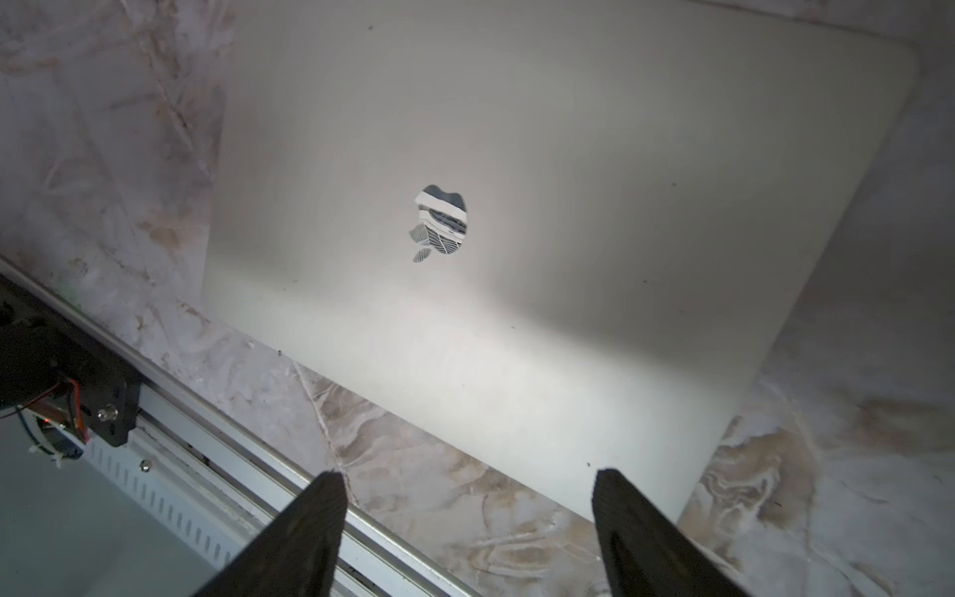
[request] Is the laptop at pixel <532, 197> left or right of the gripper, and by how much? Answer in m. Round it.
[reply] Right by 0.03 m.
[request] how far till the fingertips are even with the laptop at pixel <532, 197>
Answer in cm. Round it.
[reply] 11 cm.
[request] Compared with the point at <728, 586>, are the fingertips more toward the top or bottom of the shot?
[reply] Top.
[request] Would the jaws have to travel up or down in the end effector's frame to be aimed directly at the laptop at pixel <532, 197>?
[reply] Up.
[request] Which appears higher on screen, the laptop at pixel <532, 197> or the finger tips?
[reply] The laptop at pixel <532, 197>.
